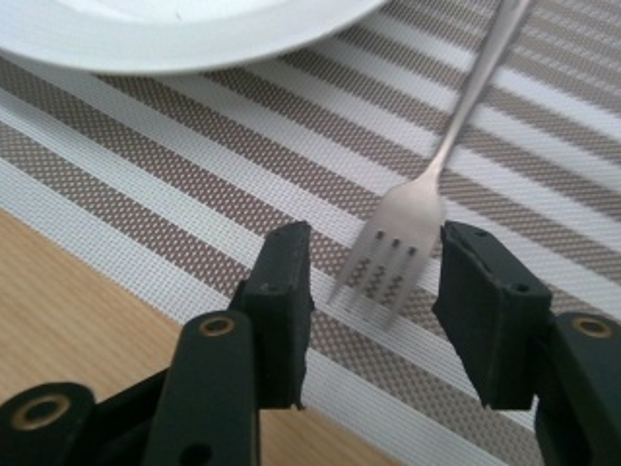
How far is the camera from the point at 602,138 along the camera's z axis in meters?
0.155

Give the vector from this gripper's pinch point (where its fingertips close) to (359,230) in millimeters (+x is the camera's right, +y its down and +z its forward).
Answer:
(1, -10, 33)

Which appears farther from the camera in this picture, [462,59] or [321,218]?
[462,59]

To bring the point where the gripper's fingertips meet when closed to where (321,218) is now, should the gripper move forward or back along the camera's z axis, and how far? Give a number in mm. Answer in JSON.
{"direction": "forward", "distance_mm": 36}

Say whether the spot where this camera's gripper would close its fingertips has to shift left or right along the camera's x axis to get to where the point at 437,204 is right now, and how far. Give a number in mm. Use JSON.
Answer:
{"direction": "right", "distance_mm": 29}

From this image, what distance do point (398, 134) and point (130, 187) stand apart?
0.100 metres

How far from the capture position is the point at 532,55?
17.2cm

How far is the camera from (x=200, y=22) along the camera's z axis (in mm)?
147

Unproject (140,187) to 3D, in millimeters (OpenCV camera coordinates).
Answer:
(-60, -16, 154)

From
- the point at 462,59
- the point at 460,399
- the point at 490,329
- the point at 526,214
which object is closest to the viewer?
the point at 490,329

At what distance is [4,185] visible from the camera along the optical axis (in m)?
0.157

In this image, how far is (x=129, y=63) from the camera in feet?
0.419

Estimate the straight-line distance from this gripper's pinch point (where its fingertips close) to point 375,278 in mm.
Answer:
28

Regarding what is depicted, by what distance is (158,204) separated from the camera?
15.1 cm

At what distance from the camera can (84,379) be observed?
13.0cm

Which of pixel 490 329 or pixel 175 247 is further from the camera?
pixel 175 247

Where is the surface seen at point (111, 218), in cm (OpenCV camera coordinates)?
(-6.8, -0.5, 15.0)

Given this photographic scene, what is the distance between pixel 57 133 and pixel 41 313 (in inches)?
2.71

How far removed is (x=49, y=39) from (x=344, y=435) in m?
0.151

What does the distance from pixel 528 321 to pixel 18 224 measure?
16.1 centimetres

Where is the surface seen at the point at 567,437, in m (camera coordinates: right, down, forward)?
(0.040, 0.032, 0.062)

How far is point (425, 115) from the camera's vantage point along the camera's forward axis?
162mm

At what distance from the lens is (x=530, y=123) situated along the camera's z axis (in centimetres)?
15.9

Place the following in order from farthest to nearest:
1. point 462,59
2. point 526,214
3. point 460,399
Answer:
1. point 462,59
2. point 526,214
3. point 460,399

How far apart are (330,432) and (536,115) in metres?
0.139

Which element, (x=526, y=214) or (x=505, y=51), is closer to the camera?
(x=526, y=214)

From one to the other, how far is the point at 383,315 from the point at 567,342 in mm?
74
